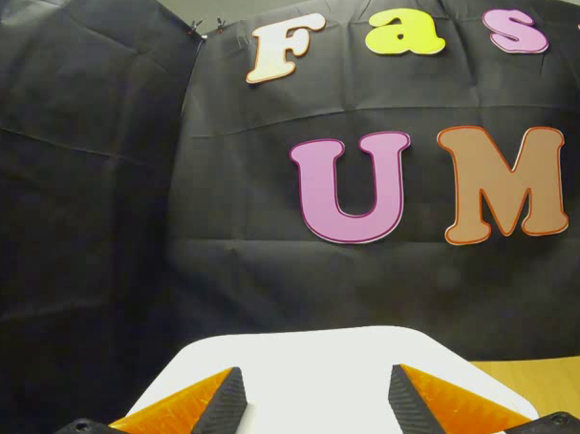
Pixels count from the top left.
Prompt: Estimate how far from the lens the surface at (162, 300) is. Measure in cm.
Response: 82.7 cm.

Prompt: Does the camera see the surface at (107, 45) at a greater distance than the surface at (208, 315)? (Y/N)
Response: N.

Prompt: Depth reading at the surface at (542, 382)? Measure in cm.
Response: 34.6 cm.

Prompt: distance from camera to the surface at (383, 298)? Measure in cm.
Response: 69.6 cm.

